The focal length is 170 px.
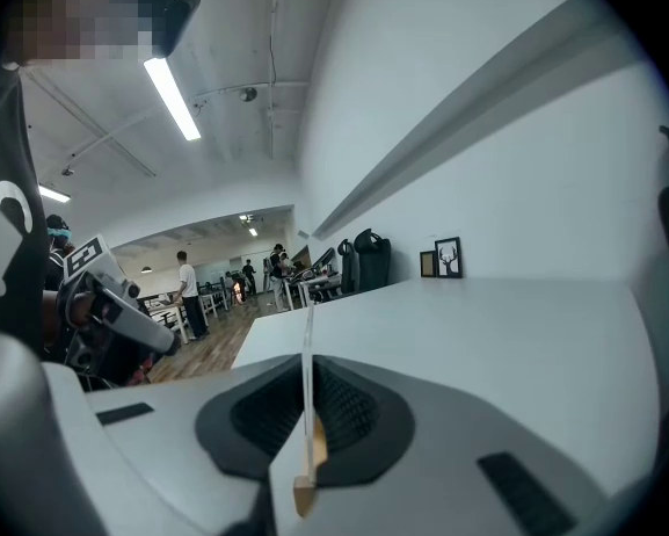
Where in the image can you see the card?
[306,359]

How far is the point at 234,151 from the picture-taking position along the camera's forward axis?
262.4 centimetres

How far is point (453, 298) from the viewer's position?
0.57 metres

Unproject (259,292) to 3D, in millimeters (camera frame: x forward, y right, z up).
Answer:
(4533, -2070, -688)

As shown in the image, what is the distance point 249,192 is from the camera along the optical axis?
2849mm

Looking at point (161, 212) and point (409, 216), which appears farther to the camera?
point (161, 212)

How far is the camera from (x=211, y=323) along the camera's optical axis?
3.59m

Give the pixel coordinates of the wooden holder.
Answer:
(315, 446)

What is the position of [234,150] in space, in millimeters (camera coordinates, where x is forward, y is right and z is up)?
(2586, -1790, 2194)

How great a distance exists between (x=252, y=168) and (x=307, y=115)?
1562 mm

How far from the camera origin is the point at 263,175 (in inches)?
115.47

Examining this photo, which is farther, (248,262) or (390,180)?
(248,262)

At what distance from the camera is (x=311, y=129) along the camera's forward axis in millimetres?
1901

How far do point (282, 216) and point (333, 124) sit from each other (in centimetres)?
355.4

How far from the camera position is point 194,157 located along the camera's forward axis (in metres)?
2.43

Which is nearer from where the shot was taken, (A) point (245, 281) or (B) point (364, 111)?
(B) point (364, 111)

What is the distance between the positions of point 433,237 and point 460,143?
0.50m

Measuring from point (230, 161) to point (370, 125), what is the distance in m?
3.03

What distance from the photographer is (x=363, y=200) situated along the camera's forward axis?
60.11 inches
